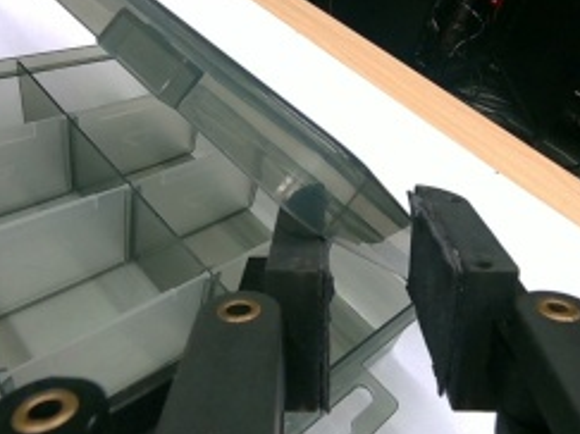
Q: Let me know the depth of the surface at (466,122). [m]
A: 0.415 metres
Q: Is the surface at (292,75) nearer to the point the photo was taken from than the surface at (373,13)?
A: yes
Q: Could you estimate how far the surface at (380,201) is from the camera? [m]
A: 0.096 metres
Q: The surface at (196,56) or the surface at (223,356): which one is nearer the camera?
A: the surface at (223,356)
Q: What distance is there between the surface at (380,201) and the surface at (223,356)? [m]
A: 0.046 metres
